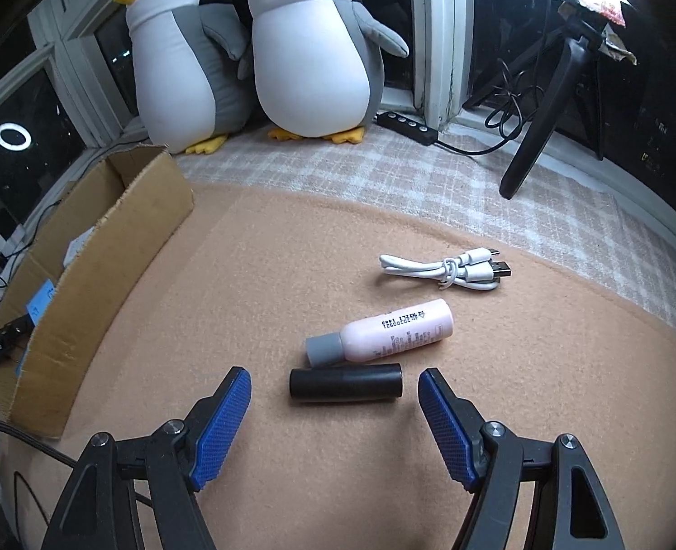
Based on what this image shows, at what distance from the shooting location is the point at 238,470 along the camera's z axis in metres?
0.110

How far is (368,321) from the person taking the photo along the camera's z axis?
0.426 ft

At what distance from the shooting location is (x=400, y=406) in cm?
12.3

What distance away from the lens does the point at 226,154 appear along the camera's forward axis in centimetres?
27.7

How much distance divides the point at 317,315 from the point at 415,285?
59 millimetres

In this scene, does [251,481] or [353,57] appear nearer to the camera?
[251,481]

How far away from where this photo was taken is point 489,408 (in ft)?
0.376

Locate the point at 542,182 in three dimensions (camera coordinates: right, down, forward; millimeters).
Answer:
(198, -95, 208)

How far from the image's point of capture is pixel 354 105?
220mm

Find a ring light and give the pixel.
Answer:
(13,137)

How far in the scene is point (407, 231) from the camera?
0.595 feet

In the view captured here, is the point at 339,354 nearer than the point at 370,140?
Yes

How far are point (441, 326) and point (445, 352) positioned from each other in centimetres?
2.0

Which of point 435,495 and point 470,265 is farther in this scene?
point 470,265

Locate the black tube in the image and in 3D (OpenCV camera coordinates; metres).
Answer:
(345, 383), at (0.003, 0.049, 0.120)

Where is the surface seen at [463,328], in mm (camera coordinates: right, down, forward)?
(69, 28, 141)

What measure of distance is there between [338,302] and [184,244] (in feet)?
0.452

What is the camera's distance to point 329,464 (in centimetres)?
11.0

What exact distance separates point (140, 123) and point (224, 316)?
0.600m
